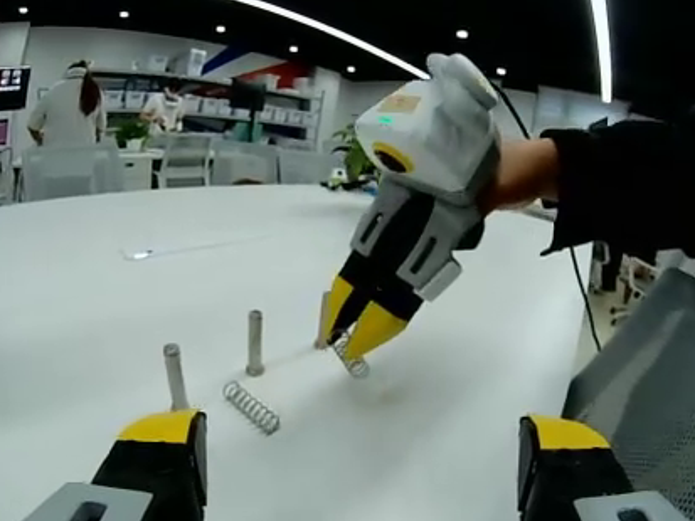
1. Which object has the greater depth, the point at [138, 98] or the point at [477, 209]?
point at [138, 98]
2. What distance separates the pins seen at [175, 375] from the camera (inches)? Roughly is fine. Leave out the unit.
8
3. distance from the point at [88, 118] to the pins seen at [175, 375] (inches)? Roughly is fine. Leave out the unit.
95
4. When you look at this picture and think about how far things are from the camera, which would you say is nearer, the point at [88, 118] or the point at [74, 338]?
point at [74, 338]
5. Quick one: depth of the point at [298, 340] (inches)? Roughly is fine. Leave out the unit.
14
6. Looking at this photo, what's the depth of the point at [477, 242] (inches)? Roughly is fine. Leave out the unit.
9
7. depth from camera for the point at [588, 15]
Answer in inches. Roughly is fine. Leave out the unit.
95
